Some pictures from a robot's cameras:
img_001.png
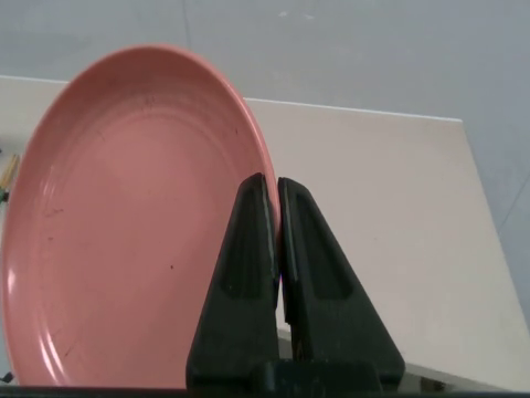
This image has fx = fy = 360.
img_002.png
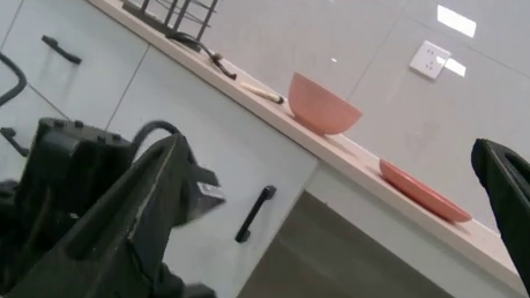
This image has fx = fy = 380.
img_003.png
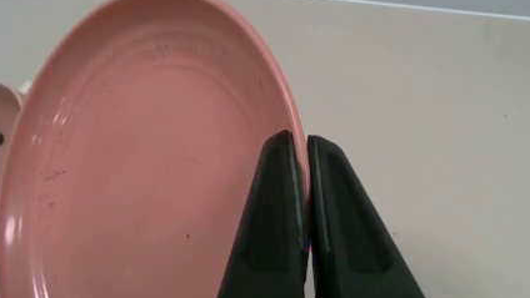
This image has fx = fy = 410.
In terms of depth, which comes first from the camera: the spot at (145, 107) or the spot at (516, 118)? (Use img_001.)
the spot at (145, 107)

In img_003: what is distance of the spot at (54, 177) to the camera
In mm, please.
approximately 197 millimeters

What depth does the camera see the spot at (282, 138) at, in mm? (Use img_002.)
approximately 582 millimeters

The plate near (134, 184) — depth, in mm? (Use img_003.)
approximately 177 millimeters

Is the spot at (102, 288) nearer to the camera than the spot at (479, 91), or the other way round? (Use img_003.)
the spot at (102, 288)

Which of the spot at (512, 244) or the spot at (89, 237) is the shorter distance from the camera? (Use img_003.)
the spot at (89, 237)

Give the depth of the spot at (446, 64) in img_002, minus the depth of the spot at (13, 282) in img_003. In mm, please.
827 millimeters

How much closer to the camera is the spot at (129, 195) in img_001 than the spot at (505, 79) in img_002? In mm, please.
773 millimeters

